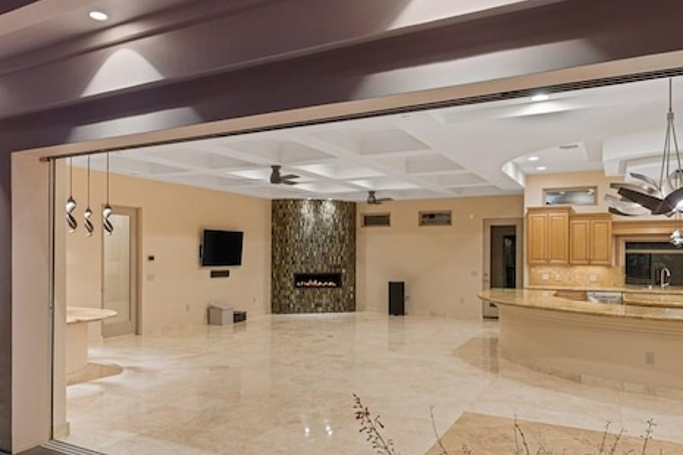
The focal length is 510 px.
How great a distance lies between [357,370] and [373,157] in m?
2.80

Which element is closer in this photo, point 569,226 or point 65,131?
point 65,131

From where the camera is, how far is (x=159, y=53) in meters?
2.83

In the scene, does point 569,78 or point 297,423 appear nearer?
point 569,78

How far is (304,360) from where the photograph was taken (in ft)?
23.2

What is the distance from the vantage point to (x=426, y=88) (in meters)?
2.25

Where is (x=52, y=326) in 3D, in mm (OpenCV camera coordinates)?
(-2236, 765, 3776)

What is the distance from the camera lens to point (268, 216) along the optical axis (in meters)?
12.4

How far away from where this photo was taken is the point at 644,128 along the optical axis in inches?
235

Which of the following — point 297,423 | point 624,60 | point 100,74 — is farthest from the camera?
point 297,423

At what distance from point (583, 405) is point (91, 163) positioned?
7.20 meters

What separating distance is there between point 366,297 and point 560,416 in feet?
27.0

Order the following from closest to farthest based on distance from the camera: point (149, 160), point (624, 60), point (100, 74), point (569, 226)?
point (624, 60)
point (100, 74)
point (149, 160)
point (569, 226)

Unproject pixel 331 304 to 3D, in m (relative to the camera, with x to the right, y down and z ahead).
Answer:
(-0.27, 1.90, 12.44)

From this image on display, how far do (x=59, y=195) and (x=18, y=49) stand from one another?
110 cm

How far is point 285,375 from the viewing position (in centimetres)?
620

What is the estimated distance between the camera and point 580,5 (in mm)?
2002

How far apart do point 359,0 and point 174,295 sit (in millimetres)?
8393

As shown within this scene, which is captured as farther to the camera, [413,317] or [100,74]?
[413,317]

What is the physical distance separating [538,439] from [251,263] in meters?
8.49

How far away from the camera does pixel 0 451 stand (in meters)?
3.48

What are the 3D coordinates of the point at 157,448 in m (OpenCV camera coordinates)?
(-1.40, 1.68, 3.74)

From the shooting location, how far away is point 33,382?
11.8ft
